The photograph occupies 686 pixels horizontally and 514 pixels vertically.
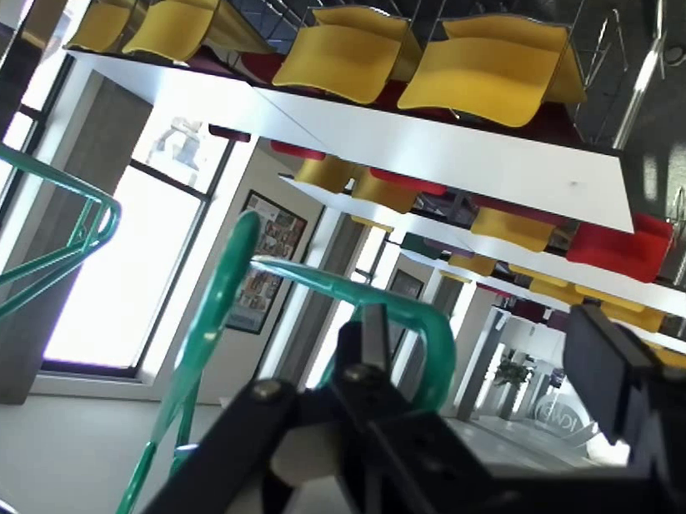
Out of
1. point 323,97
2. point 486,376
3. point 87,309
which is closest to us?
point 323,97

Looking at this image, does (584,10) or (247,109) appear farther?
(247,109)

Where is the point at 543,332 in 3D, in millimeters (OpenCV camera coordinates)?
(2635, 995, 7356)

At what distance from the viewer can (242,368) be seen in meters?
5.992

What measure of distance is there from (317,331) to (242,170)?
2.299 meters

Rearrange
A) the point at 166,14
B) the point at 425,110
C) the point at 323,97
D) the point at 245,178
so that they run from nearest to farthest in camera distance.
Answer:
the point at 425,110 < the point at 323,97 < the point at 166,14 < the point at 245,178

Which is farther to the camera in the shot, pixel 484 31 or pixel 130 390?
pixel 130 390

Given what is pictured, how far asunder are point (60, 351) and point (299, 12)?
312.5 cm

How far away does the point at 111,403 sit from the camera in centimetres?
474.4

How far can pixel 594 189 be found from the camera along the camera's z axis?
196.3cm

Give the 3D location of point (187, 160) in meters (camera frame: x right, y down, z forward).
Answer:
(-1.303, -0.815, 4.889)

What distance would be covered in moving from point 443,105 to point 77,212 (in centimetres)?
298.5

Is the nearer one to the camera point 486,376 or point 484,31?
point 484,31

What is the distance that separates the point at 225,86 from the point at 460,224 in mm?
1977

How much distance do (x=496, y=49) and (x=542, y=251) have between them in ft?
6.127

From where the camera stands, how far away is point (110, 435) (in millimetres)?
4109

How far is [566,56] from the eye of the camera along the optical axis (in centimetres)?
175.2

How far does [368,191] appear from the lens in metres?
4.022

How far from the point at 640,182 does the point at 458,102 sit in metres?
2.558

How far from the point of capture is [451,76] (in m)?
1.776

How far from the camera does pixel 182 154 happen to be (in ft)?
15.893

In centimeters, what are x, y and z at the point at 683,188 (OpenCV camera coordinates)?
(214.6, -43.1, 352.5)

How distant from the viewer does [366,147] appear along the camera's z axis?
8.721 feet
